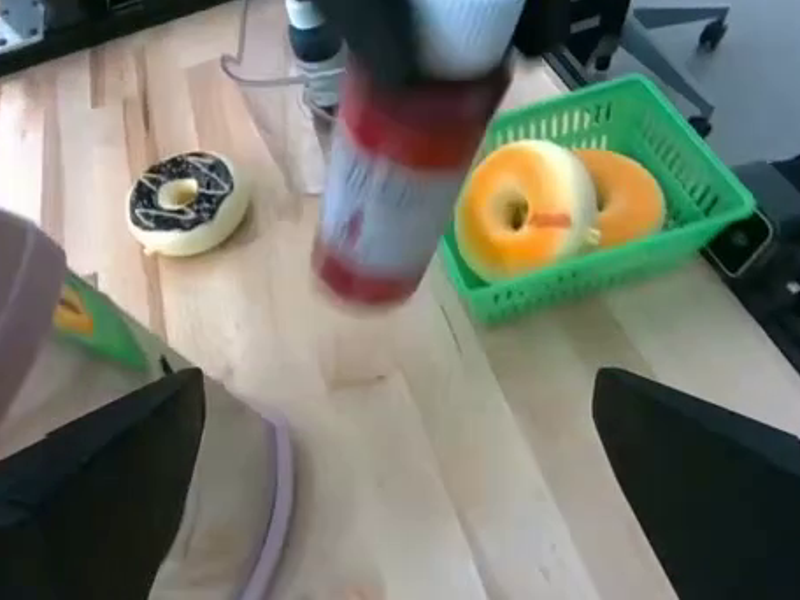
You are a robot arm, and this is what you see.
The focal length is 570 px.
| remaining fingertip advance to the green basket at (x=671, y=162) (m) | 0.228 |
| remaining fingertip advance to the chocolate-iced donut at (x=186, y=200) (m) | 0.283 |
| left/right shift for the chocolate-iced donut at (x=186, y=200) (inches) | left by 4.8 |
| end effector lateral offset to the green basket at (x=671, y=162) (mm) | right by 170 |
